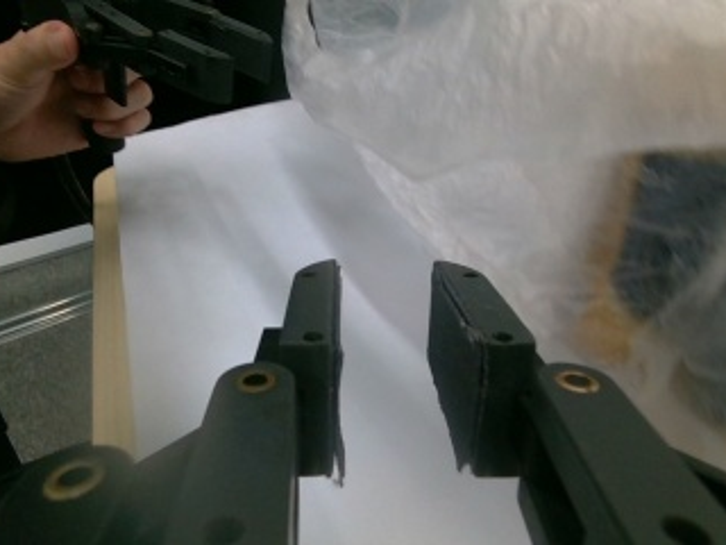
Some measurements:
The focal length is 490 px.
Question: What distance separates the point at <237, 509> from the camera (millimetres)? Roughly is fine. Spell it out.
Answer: forty-eight millimetres

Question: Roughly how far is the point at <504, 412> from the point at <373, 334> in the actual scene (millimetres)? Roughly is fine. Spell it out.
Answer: one hundred eighty-seven millimetres

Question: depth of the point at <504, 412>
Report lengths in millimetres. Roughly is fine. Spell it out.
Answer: seventy-four millimetres

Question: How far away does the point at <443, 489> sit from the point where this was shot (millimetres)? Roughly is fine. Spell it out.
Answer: one hundred ninety-seven millimetres

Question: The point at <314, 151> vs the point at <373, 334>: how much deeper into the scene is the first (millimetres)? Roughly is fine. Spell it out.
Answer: one hundred fifty-three millimetres

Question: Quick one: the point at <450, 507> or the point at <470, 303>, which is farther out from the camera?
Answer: the point at <450, 507>

